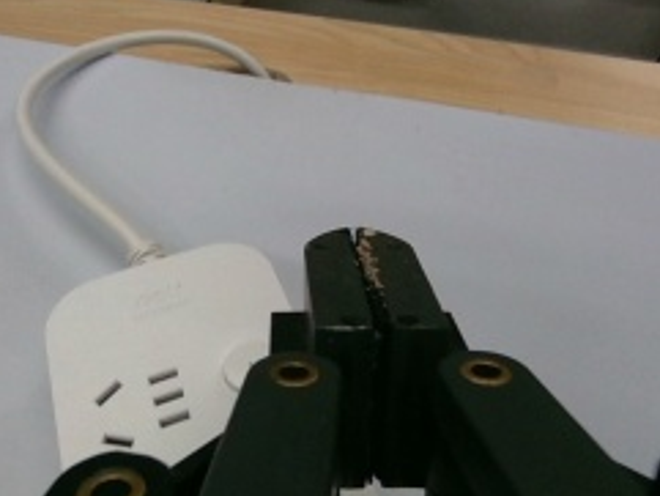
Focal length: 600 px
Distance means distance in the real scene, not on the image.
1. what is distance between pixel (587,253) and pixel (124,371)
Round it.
Around 17 cm.
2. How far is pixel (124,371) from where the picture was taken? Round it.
I'd say 15 cm.
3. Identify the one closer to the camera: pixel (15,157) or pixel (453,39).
Pixel (15,157), it seems.
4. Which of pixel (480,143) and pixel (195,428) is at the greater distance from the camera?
That would be pixel (480,143).
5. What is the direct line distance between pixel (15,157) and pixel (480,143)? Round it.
20 cm or so.
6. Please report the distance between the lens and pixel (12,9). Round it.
I'd estimate 38 cm.
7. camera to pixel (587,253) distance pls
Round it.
Depth: 22 cm.
